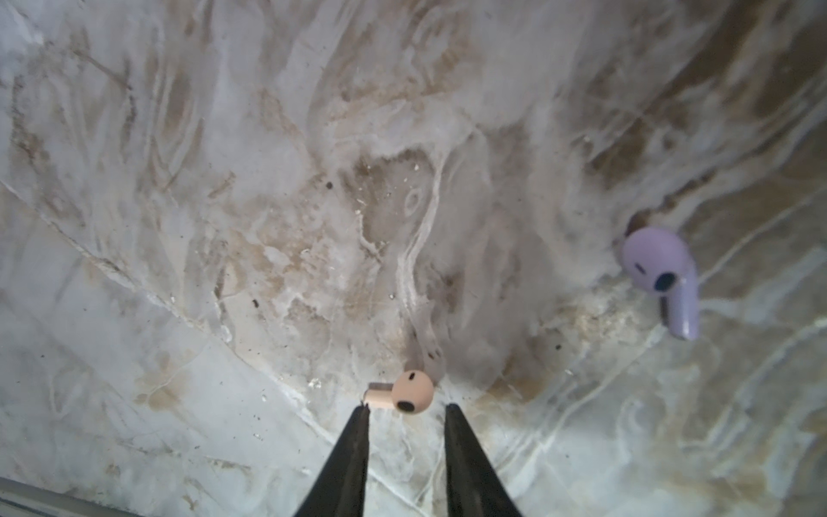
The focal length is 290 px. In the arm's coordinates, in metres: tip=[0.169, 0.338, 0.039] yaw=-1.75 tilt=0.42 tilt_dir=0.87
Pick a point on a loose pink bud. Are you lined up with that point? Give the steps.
Loose pink bud: at (411, 393)
Going straight down, the gripper lands at: (413, 401)
Gap right in the image ~ -0.001 m
Gap up in the image ~ 0.003 m
Image right, in the arm's axes = (cos(yaw), sin(yaw)) = (cos(-1.75), sin(-1.75)) = (-0.178, -0.984)
Image up, in the arm's axes = (-sin(yaw), cos(yaw)) = (0.984, -0.178)
Move = gap right * image right + gap up * image up = -0.001 * (-0.178, -0.984) + 0.003 * (0.984, -0.178) = (0.003, 0.000) m
New position = tip + move = (0.169, 0.338) + (0.003, 0.000) = (0.172, 0.338) m
Distance to move = sqrt(0.003**2 + 0.000**2) = 0.003 m
Lined up (within 0.02 m)? 0.003 < 0.02, so yes
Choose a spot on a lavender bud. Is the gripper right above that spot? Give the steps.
Lavender bud: at (662, 277)
Going straight down, the gripper lands at: (413, 401)
Gap right in the image ~ 0.063 m
Gap up in the image ~ 0.051 m
Image right, in the arm's axes = (cos(yaw), sin(yaw)) = (cos(-1.75), sin(-1.75)) = (-0.178, -0.984)
Image up, in the arm's axes = (-sin(yaw), cos(yaw)) = (0.984, -0.178)
Move = gap right * image right + gap up * image up = 0.063 * (-0.178, -0.984) + 0.051 * (0.984, -0.178) = (0.039, -0.071) m
New position = tip + move = (0.169, 0.338) + (0.039, -0.071) = (0.208, 0.267) m
Distance to move = sqrt(0.039**2 + (-0.071)**2) = 0.081 m
Lined up (within 0.02 m)? 0.081 >= 0.02, so no
